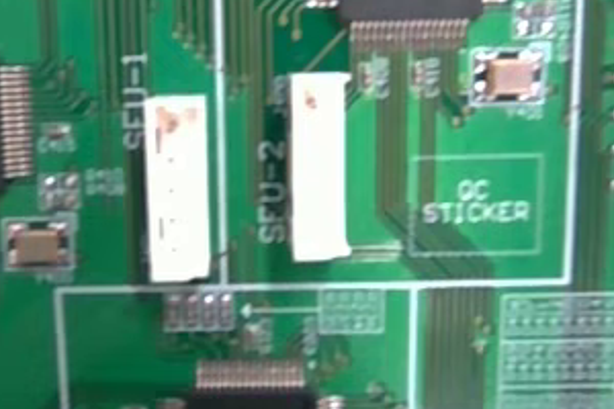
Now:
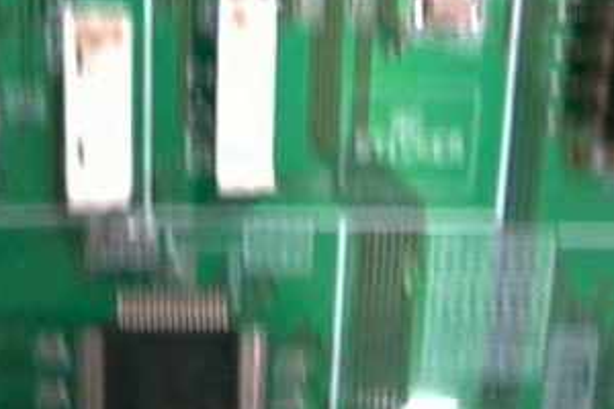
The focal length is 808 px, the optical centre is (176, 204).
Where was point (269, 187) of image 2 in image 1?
[342, 256]
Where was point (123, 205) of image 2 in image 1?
[202, 275]
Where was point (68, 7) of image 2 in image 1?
[146, 90]
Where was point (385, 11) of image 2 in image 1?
[448, 84]
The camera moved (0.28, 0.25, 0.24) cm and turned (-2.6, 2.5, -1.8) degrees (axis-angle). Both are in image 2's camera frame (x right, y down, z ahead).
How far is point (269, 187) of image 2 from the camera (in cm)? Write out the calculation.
Match in image 1: (342, 256)
Lens distortion: small
Corrected for the turn = (342, 256) rotated by (2.6, -2.5, 1.8) degrees = (304, 224)
Parallax in y = 224 - 187 = 37 px
Pixels from centre = 224 - 204 = 20 px
Depth = (focal length * move down - pixels from centre * move ahead) / parallax = (808 * 0.25 - 20 * 0.24) / 37 = (202 - 4.8) / 37 = 197.2 / 37 = 5.3 cm
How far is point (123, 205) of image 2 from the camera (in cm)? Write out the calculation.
Match in image 1: (202, 275)
Lens distortion: small
Corrected for the turn = (202, 275) rotated by (2.6, -2.5, 1.8) degrees = (165, 238)
Parallax in x = 165 - 123 = 42 px
Pixels from centre = 165 - 176 = -11 px
Depth = (focal length * move right - pixels from centre * move ahead) / parallax = (808 * 0.28 - (-11) * 0.24) / 42 = (226.24 - (-2.64)) / 42 = 228.88 / 42 = 5.4 cm
